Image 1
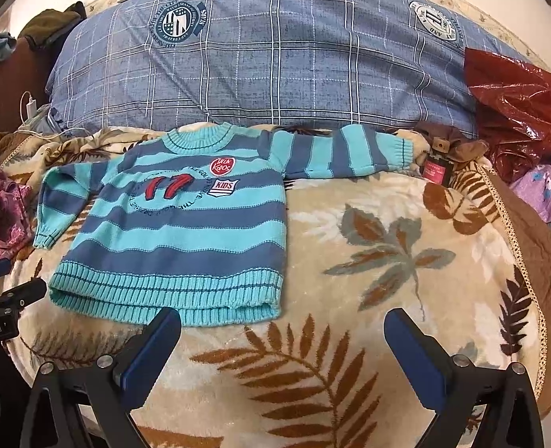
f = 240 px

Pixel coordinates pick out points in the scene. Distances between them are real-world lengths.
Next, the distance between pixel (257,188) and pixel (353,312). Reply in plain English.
Measured point to point, pixel (257,188) and pixel (353,312) are 0.19 m apart.
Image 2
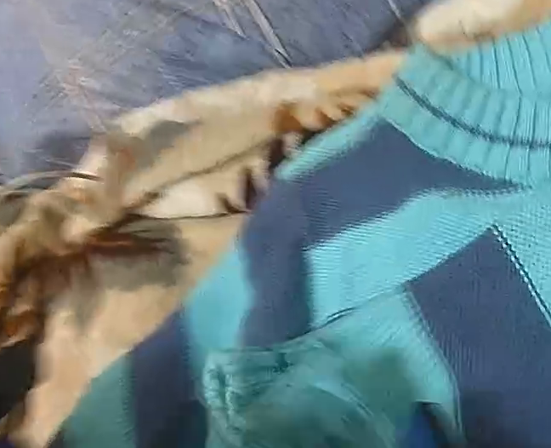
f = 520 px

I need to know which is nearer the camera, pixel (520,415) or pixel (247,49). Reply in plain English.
Between pixel (520,415) and pixel (247,49), the one more in the foreground is pixel (520,415).
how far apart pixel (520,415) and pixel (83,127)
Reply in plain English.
The segment joining pixel (520,415) and pixel (83,127) has a length of 0.37 m.
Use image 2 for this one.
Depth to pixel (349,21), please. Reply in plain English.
Pixel (349,21) lies at roughly 0.26 m from the camera.
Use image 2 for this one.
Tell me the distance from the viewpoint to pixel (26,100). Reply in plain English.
The estimated depth of pixel (26,100) from the camera is 0.40 m.
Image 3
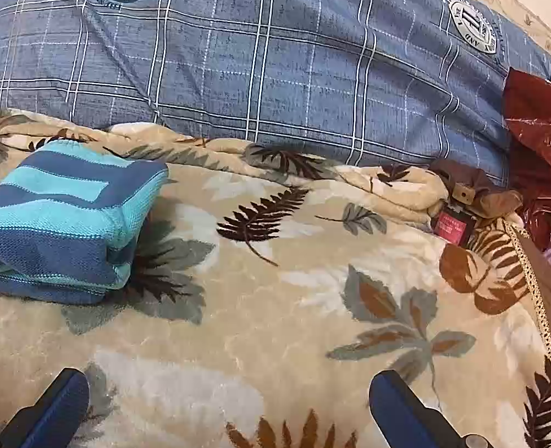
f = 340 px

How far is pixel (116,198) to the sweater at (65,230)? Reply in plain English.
The estimated distance from the sweater at (65,230) to pixel (116,198) is 0.06 m.
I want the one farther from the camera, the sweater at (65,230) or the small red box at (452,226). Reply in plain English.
Between the sweater at (65,230) and the small red box at (452,226), the one lying at greater depth is the small red box.
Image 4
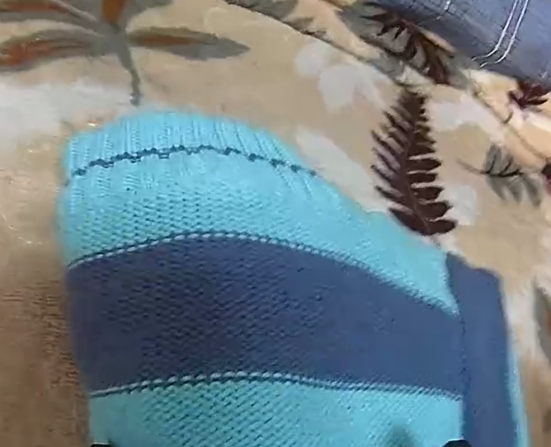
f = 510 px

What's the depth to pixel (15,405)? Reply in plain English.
The range from the camera to pixel (15,405) is 0.15 m.
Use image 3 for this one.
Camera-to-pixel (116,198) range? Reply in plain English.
Pixel (116,198) lies at roughly 0.25 m from the camera.
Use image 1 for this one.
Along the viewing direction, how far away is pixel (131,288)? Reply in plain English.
From the lens, pixel (131,288) is about 0.21 m away.
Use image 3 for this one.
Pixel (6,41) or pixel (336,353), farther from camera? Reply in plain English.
Of the pair pixel (6,41) and pixel (336,353), the one farther out is pixel (6,41).
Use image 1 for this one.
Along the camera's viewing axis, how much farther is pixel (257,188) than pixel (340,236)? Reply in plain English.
Depth-wise, pixel (257,188) exceeds pixel (340,236) by 0.04 m.
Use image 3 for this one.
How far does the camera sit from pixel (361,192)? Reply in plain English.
The distance between the lens and pixel (361,192) is 0.46 m.
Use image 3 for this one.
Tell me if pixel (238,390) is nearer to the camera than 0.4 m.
Yep
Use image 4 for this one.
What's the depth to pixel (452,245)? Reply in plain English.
Seen from the camera, pixel (452,245) lies at a depth of 0.33 m.
